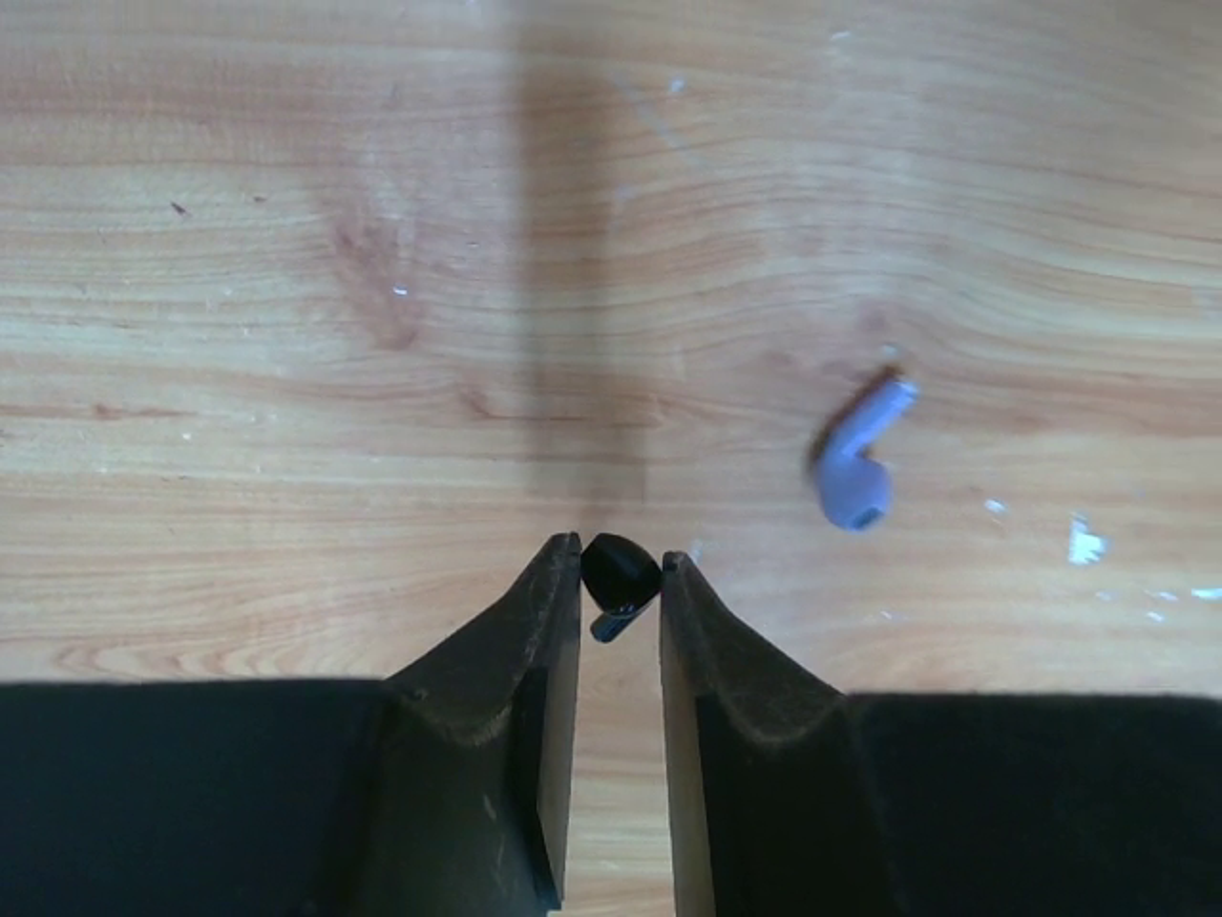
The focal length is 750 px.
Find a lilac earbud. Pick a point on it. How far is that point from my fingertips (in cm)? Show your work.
Where the fingertips would meet: pixel (619, 558), depth: about 14.9 cm
Lilac earbud: pixel (854, 469), depth: about 15.1 cm
Forward = object depth - fingertip depth = 15.1 - 14.9 = 0.2 cm
Right of the fingertips: about 4.8 cm
Down from the fingertips: about -1.8 cm
Total distance = sqrt(forward^2 + right^2 + down^2) = sqrt(0.2^2 + 4.8^2 + (-1.8)^2) = 5.1 cm
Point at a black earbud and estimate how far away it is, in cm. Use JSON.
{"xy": [617, 572], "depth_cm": 14.5}
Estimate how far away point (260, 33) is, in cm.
11.0
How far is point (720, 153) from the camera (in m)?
0.121
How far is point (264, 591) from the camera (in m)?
0.183
